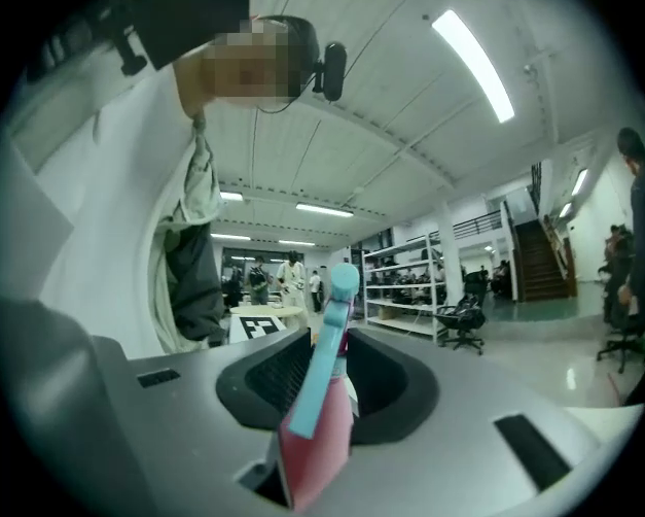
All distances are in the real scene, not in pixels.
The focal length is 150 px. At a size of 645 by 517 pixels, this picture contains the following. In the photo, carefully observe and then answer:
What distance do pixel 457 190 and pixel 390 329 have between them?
3.107m

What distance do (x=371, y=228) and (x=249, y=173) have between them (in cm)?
338.4

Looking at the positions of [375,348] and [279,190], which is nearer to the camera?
[375,348]

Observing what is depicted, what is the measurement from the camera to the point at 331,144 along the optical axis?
176.5 cm

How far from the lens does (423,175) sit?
7.143 feet

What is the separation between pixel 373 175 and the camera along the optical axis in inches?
91.96

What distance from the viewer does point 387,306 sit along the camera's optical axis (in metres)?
3.429

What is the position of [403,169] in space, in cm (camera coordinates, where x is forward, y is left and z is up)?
(211.6, -129.5, 142.4)

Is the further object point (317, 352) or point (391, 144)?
point (391, 144)

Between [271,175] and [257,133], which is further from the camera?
[271,175]

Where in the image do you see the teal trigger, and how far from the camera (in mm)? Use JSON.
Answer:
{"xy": [320, 366], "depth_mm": 79}

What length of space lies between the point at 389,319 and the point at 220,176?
450.4 centimetres

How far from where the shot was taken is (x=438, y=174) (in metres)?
1.949

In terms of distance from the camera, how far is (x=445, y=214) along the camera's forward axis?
2471mm

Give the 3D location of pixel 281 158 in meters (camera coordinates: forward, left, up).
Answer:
(1.994, 0.604, 1.450)

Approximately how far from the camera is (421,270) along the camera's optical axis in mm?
2990

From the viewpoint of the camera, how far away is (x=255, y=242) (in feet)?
15.345

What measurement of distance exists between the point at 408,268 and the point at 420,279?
417mm
